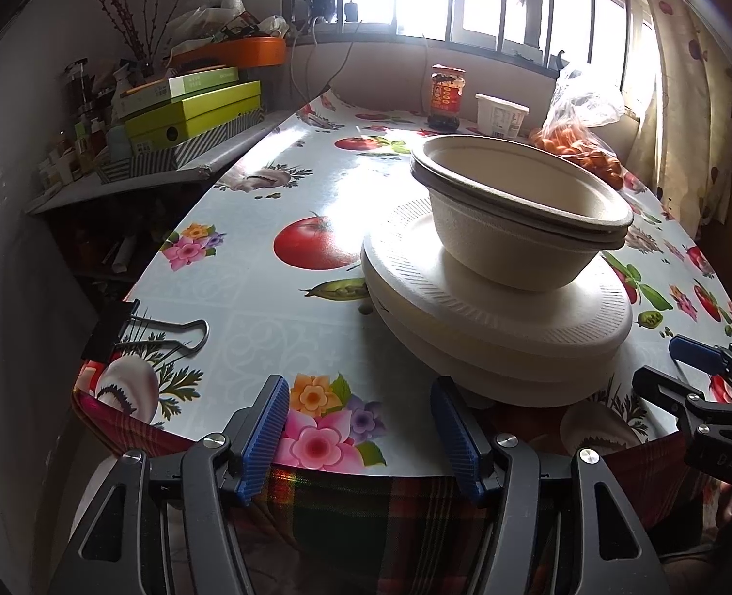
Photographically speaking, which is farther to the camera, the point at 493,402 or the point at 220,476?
the point at 493,402

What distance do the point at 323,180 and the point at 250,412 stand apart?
0.250 meters

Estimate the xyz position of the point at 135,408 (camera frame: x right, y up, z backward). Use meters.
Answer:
(-0.114, -0.054, -0.107)

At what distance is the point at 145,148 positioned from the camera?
13.96 inches

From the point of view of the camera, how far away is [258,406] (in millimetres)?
95

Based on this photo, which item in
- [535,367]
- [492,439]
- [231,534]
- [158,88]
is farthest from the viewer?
[158,88]

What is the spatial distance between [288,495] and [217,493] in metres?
0.049

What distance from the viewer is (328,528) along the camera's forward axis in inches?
3.50

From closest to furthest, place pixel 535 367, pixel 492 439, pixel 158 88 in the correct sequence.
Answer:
1. pixel 492 439
2. pixel 535 367
3. pixel 158 88

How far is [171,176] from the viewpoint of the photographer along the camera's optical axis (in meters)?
0.354

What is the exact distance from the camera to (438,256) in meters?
0.157

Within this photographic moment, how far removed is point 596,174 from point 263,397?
2.171 feet

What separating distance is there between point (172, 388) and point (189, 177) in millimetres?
361

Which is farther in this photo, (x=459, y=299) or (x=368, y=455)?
(x=459, y=299)

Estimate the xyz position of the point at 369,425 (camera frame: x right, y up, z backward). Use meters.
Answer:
(0.002, -0.052, -0.114)

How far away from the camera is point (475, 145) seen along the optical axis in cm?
17.4

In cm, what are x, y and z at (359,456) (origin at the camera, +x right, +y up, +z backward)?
(-0.2, -6.1, -10.3)

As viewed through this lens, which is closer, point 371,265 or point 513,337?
point 513,337

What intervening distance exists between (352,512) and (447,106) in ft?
2.016

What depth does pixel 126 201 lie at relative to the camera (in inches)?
25.21

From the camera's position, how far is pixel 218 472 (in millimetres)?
65

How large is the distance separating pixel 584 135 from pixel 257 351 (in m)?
0.689

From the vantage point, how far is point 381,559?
84mm
